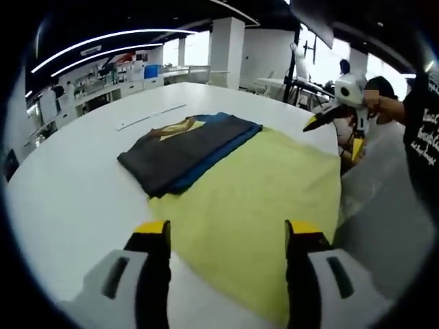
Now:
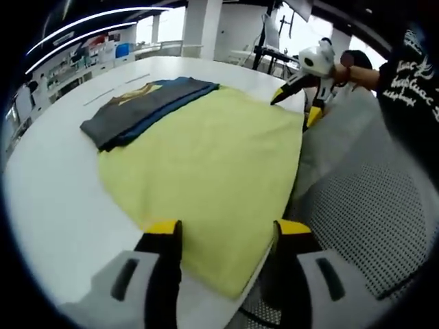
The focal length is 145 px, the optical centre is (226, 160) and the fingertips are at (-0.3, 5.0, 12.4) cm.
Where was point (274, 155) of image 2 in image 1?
[320, 206]
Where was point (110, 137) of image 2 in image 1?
[161, 183]
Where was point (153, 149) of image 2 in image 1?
[211, 202]
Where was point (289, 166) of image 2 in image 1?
[331, 216]
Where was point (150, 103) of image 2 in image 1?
[199, 146]
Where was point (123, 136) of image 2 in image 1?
[177, 184]
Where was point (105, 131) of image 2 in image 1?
[153, 173]
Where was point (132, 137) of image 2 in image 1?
[186, 186]
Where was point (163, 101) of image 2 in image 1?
[212, 145]
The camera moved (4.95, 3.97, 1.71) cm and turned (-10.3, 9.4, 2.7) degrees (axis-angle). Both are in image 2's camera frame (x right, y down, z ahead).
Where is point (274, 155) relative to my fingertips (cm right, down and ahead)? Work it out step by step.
Same point in image 1: (320, 206)
Lens distortion: too large to triangulate
Estimated depth: about 20.5 cm
Right of the camera: about 7.2 cm
Down from the camera: about -0.8 cm
From the fingertips = (right, down, depth) - fingertips = (7.2, -0.8, 20.5) - (-0.3, 5.0, 12.4) = (7.5, -5.8, 8.1) cm
Would the fingertips close on that exact spot? no
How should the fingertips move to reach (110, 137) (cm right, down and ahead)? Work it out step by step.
Same point in image 1: (161, 183)
Lens distortion: too large to triangulate
Estimated depth: about 17.0 cm
Right of the camera: about -18.0 cm
Down from the camera: about -3.6 cm
From the fingertips = (right, down, depth) - fingertips = (-18.0, -3.6, 17.0) - (-0.3, 5.0, 12.4) = (-17.7, -8.6, 4.6) cm
Would the fingertips close on that exact spot? no
